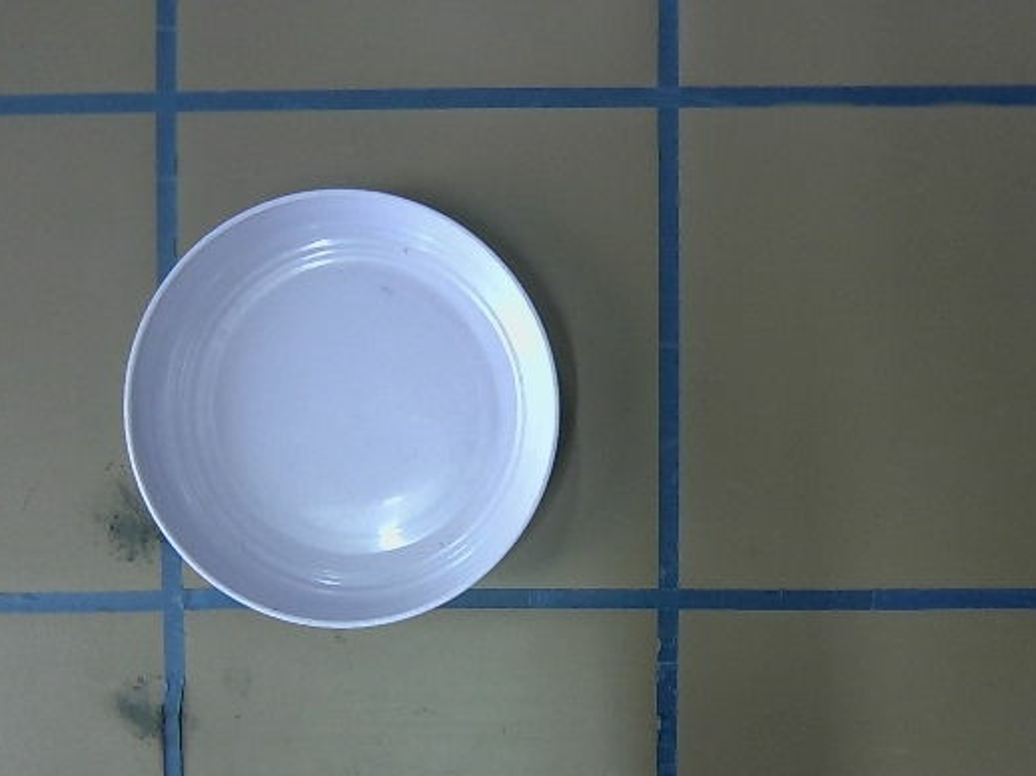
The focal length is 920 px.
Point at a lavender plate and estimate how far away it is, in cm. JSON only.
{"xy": [344, 407], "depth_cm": 44.3}
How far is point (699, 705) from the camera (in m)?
0.446
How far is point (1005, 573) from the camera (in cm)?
44.2
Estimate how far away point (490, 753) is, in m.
0.449
